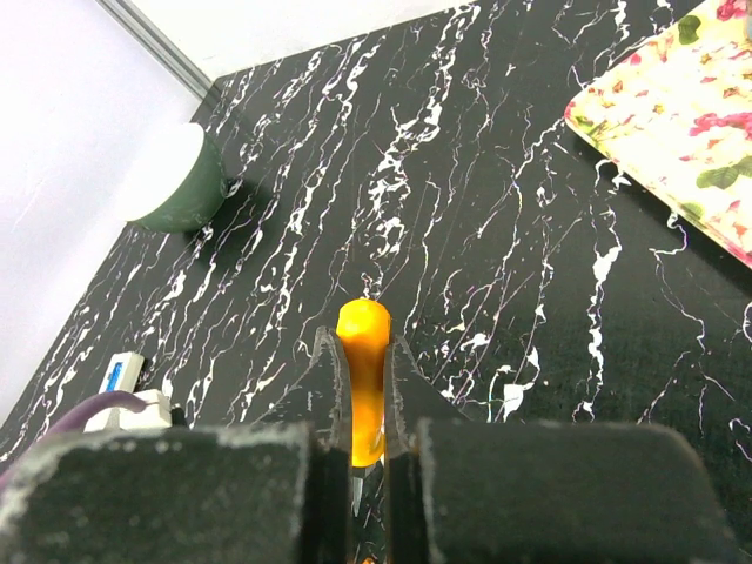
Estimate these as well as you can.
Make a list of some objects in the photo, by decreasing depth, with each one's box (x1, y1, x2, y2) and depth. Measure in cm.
green bowl: [121, 123, 227, 233], 61.7 cm
white plastic device: [85, 352, 145, 432], 51.0 cm
floral tray: [565, 0, 752, 268], 33.2 cm

